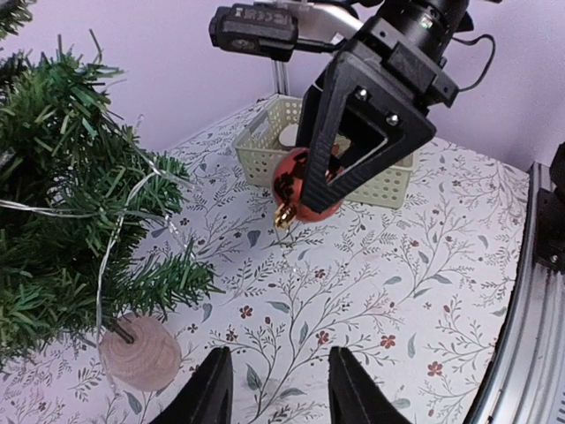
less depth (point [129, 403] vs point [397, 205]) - point [129, 403]
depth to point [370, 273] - 37 centimetres
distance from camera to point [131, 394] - 27 centimetres
